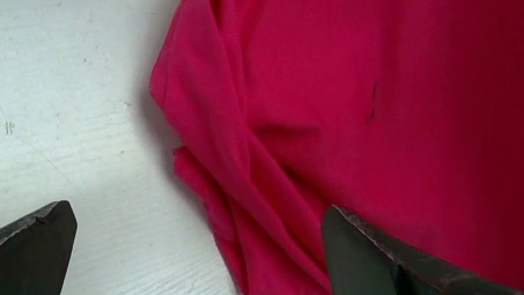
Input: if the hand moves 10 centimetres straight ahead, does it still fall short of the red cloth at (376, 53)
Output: yes
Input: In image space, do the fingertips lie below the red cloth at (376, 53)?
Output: Yes.
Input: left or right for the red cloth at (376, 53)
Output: Right, that's it.
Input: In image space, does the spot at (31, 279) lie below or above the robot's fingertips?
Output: The spot at (31, 279) appears below the robot's fingertips in the photo.
